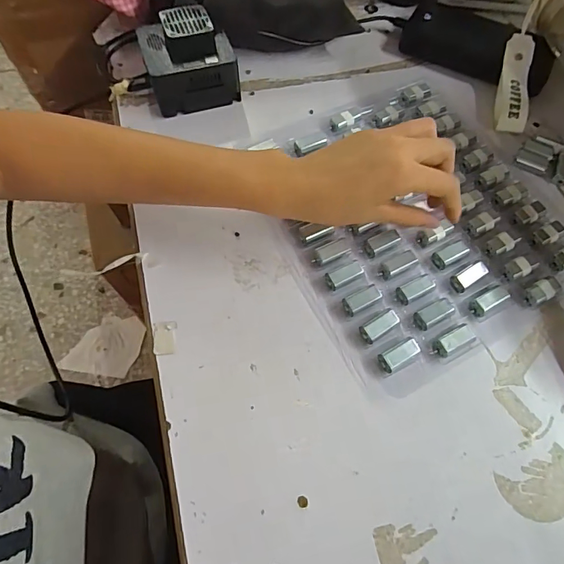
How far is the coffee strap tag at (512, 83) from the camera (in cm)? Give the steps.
Edges: (518, 33), (509, 133)
Real size ≈ 10.0 cm
Size in pixels = sqrt((518 - 509)^2 + (133 - 33)^2) = 100 px
Focal length ≈ 420 px
Depth = focal length * real size / size in pixels = 420 * 10.0 / 100 = 42.0 cm
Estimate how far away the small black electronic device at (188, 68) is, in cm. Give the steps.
Edges: (175, 7), (204, 111)
Real size ≈ 10.1 cm
Size in pixels = sqrt((204 - 175)^2 + (111 - 7)^2) = 108 px
Depth = focal length * real size / size in pixels = 420 * 10.1 / 108 = 39.3 cm
